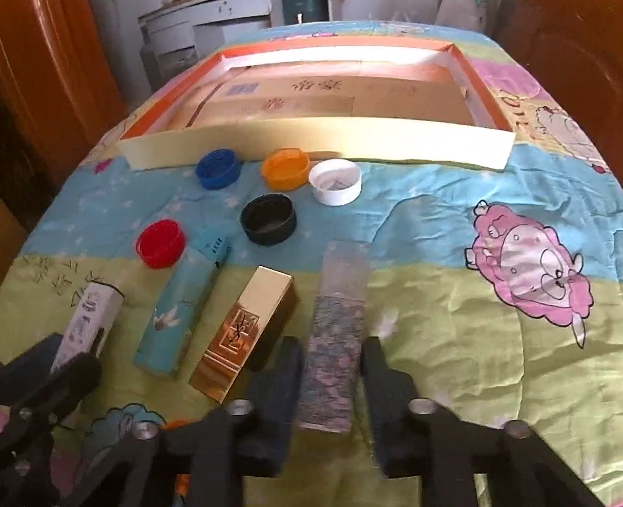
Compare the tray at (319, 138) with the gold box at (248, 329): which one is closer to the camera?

The gold box

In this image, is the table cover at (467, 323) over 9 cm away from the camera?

Yes

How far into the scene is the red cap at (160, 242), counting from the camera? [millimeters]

175 mm

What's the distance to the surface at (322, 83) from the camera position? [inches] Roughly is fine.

11 in

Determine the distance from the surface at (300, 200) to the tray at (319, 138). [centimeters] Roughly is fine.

4 cm

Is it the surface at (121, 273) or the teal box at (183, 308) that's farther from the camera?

The surface at (121, 273)

